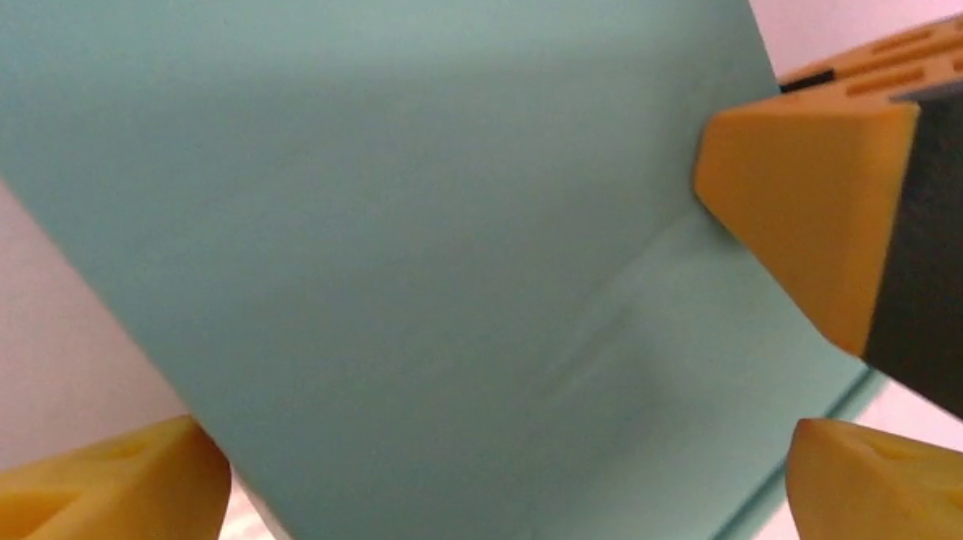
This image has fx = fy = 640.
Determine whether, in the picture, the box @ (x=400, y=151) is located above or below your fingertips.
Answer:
above
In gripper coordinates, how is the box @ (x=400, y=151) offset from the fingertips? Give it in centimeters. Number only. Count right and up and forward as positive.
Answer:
-1.6, 4.3, 1.0
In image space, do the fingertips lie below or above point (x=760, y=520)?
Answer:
above
